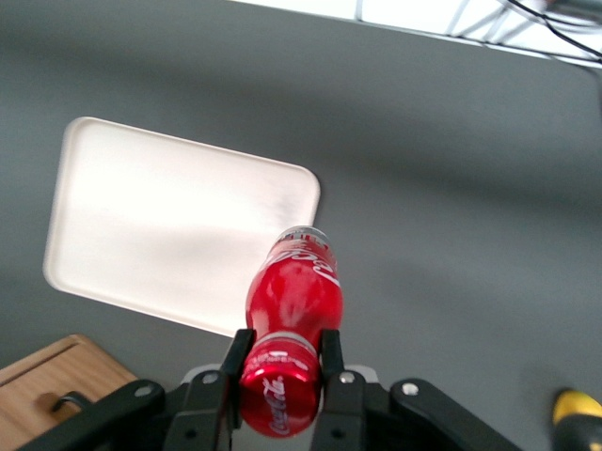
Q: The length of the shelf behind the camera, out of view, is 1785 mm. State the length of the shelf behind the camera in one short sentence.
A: The shelf behind the camera is 1785 mm long.
Q: Would the spot at (268, 414) be farther from the viewpoint than the spot at (14, 190)?
A: No.
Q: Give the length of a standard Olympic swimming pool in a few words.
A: 50 metres long.
Q: How far away does the bottle at (294, 301) sit from the point where this was shot, in inches? A rough figure will do. Say it as you would aloud.
A: Six inches.
Q: i need the depth for the spot at (529, 213)
Use inches. A rough figure will do. Say it as you would aloud.
A: Nineteen inches.
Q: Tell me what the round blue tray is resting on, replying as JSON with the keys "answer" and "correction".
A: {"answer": "a grey surface", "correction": "the tray is white and rectangular with rounded corners, not round and blue"}
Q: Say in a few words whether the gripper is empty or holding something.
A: Holding something.
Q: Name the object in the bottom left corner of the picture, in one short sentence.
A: It is a light wooden item with a dark handle.
